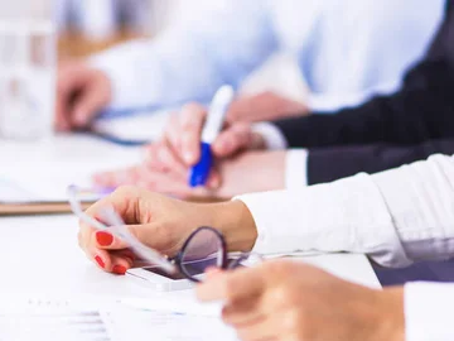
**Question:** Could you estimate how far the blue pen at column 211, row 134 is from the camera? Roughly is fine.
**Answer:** Approximately 149 cm

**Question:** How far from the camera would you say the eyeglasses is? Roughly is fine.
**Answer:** Approximately 111 cm

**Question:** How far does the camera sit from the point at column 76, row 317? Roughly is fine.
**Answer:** Approximately 105 cm

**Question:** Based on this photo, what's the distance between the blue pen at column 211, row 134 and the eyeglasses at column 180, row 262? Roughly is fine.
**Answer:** Approximately 39 cm

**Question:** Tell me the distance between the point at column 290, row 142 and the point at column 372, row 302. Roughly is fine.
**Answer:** Approximately 65 cm

